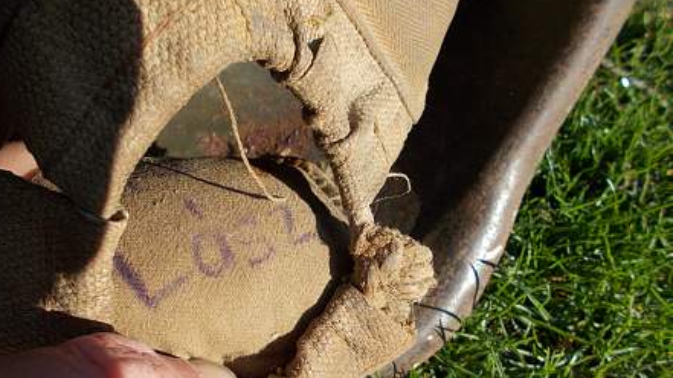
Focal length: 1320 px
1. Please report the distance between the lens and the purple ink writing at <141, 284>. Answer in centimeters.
26.2 cm
